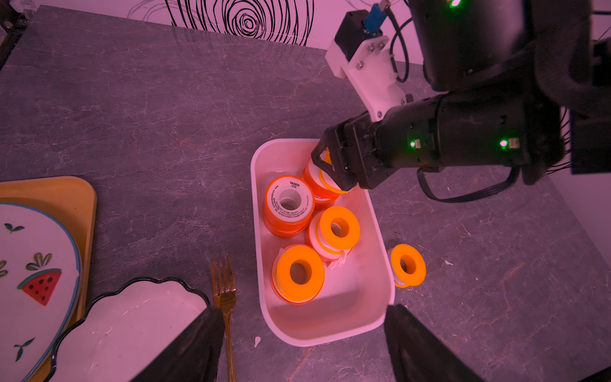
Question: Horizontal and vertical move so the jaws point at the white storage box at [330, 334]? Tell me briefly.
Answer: That's 2.9 cm right and 14.2 cm down.

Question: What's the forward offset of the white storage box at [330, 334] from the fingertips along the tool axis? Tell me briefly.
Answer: About 7.8 cm along the axis.

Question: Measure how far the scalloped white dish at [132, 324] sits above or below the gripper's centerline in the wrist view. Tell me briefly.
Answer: Should be 13.7 cm down.

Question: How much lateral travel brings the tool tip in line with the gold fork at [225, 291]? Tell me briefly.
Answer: About 9.9 cm left, I think.

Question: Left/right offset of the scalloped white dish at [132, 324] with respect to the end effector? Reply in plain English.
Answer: 18.7 cm left to line up with the scalloped white dish at [132, 324].

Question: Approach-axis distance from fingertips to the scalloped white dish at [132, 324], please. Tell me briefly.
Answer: 8.5 cm along the approach axis.

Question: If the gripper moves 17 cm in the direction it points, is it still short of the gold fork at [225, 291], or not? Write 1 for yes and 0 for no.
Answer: 0

